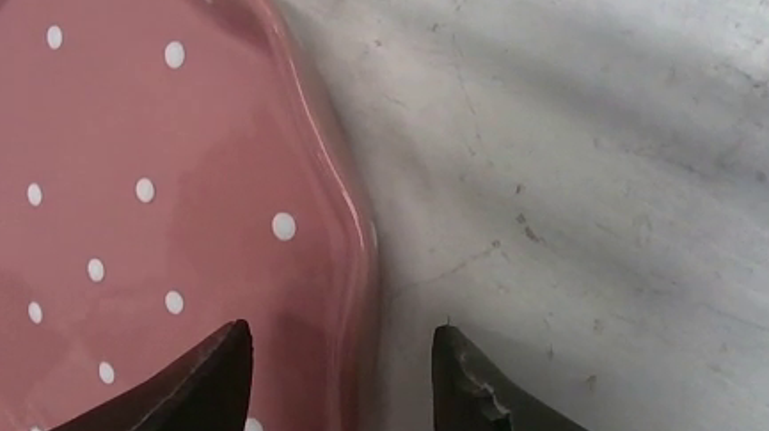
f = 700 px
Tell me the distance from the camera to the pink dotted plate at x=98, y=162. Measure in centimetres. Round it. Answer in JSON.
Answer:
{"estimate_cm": 18}
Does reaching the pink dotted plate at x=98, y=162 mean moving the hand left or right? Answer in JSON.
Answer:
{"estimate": "left"}
